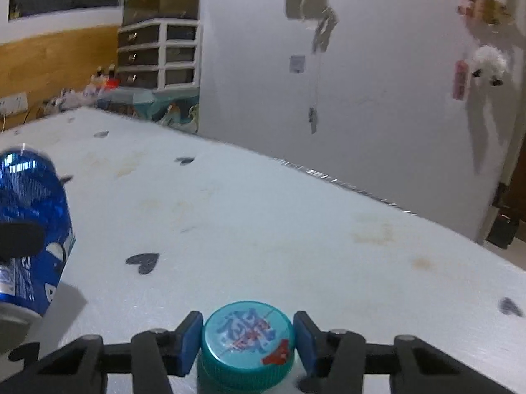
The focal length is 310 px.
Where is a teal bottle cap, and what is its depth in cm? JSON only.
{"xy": [247, 337], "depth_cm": 12.4}
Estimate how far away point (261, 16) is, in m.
0.863
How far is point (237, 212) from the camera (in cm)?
30.6
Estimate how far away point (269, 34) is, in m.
0.884
